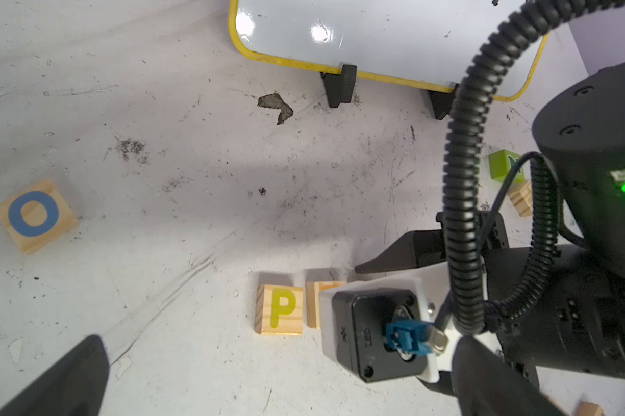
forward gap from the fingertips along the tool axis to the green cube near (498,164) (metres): 0.28
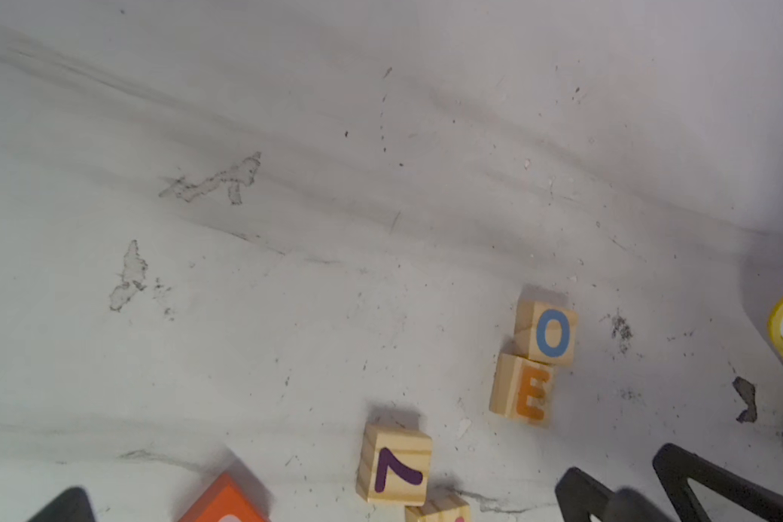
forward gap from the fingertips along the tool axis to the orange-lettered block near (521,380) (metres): 0.14
